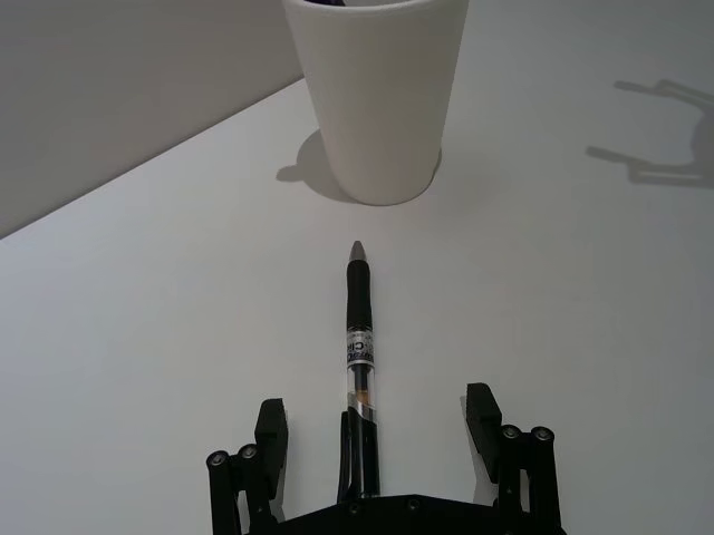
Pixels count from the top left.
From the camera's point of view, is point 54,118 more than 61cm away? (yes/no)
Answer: No
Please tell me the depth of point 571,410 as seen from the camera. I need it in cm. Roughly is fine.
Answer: About 18cm from the camera.
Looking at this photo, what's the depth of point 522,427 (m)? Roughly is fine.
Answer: Close to 0.17m.
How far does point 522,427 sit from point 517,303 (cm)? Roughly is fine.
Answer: Close to 6cm.
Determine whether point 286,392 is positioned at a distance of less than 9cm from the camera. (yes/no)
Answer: No
